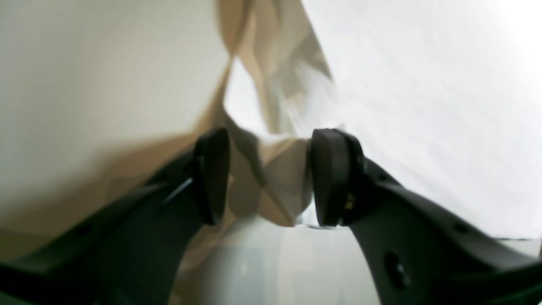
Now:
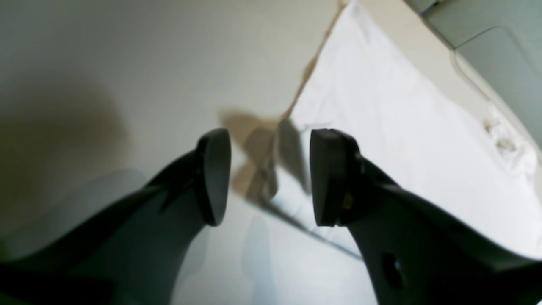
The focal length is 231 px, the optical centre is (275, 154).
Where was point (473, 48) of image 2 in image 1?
out of view
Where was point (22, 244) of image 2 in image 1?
out of view
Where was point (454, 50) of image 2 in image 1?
out of view
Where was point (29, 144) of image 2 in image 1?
out of view
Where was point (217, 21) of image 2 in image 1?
out of view
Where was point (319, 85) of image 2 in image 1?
out of view
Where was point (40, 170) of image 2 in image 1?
out of view
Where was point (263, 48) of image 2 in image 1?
out of view
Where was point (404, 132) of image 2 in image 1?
out of view
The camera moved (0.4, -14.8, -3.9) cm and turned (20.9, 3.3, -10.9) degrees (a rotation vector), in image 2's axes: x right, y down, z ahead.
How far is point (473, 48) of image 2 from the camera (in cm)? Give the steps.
Same point in image 1: out of view, so can't triangulate
Depth ≈ 45.2 cm
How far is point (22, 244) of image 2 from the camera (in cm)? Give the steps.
Same point in image 1: out of view, so can't triangulate
Depth ≈ 13.2 cm
